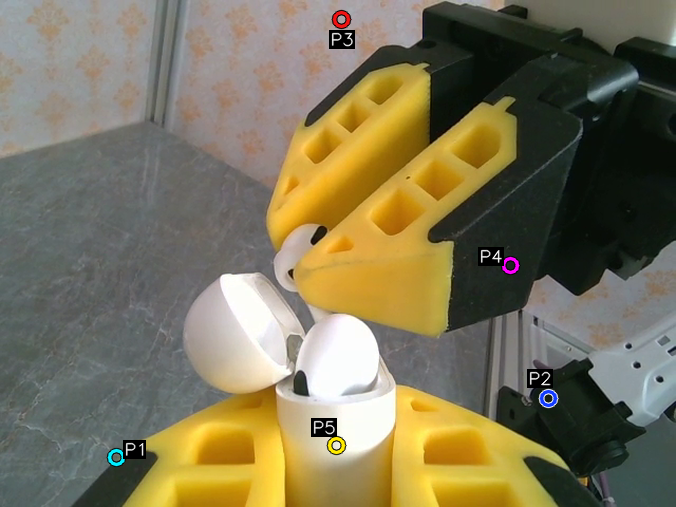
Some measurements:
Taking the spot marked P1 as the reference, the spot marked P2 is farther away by 2.8 in.
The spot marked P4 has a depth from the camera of 4.0 in.
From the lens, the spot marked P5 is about 2.5 in away.
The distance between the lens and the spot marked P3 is 24.4 in.
